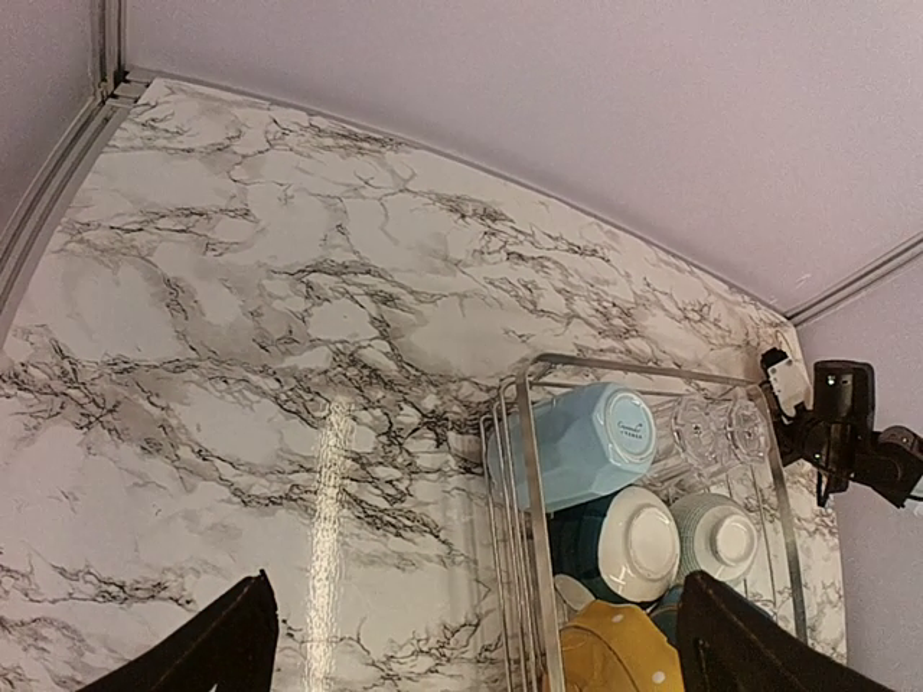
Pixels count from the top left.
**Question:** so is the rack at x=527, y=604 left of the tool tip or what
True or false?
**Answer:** false

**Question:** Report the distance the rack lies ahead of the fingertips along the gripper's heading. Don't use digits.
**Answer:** one hundred seventy-seven millimetres

